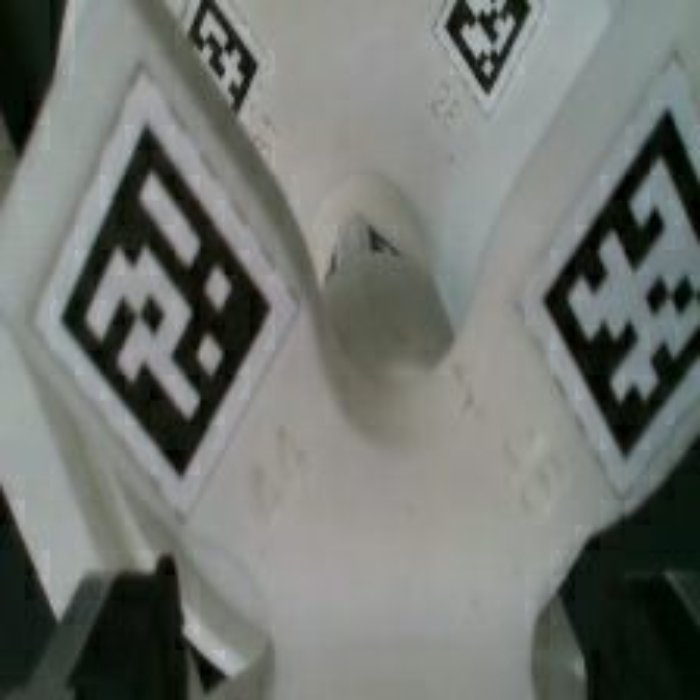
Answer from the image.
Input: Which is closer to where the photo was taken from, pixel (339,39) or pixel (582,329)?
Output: Going with pixel (582,329).
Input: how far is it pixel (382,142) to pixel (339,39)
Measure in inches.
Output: That's roughly 0.9 inches.
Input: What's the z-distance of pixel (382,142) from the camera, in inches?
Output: It's roughly 6.6 inches from the lens.
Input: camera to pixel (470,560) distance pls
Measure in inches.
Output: Close to 3.0 inches.
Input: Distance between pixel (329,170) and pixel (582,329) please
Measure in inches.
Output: Approximately 4.5 inches.
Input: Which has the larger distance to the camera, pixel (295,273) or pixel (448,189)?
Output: I think pixel (448,189).
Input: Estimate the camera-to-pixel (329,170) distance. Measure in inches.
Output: Close to 6.7 inches.
